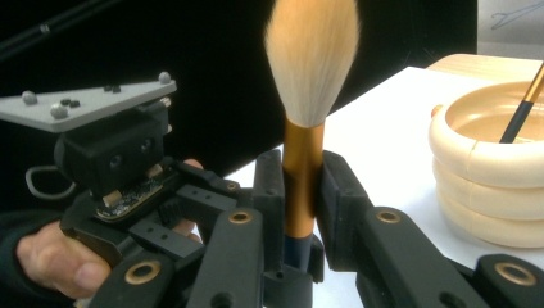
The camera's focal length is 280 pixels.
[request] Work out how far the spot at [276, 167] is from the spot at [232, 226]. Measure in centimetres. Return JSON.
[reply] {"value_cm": 3.0}
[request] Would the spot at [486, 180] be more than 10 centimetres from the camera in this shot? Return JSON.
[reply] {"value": true}
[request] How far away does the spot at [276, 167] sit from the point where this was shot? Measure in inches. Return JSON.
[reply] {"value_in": 3.6}
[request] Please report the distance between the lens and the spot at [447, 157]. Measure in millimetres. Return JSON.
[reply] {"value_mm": 201}
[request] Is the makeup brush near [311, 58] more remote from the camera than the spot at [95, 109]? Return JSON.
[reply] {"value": false}
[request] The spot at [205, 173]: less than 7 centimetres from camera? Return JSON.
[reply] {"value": false}
